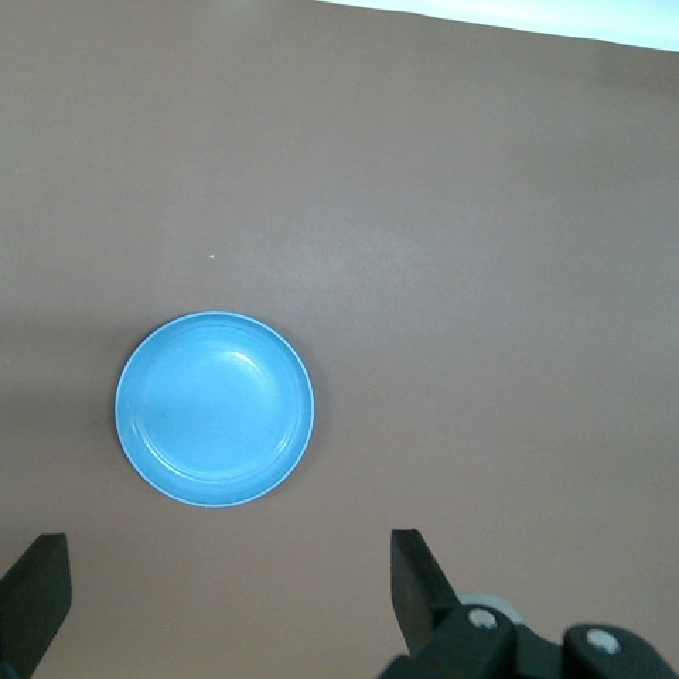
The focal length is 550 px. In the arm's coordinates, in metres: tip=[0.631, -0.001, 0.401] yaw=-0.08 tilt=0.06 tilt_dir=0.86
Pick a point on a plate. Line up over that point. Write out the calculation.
Plate: at (214, 395)
Spot straight below the gripper: (238, 374)
Error right in the image ≈ -0.024 m
Error up in the image ≈ -0.020 m
Image right, in the arm's axes = (cos(yaw), sin(yaw)) = (cos(-0.08), sin(-0.08)) = (0.997, -0.080)
Image up, in the arm's axes = (-sin(yaw), cos(yaw)) = (0.080, 0.997)
Move = error right * image right + error up * image up = -0.024 * (0.997, -0.080) + (-0.020) * (0.080, 0.997) = (-0.026, -0.018) m
New position = tip + move = (0.631, -0.001) + (-0.026, -0.018) = (0.605, -0.019) m
Distance to move = sqrt((-0.026)^2 + (-0.018)^2) = 0.032 m
Lined up before moving (within 0.02 m)? 0.032 >= 0.02, so no
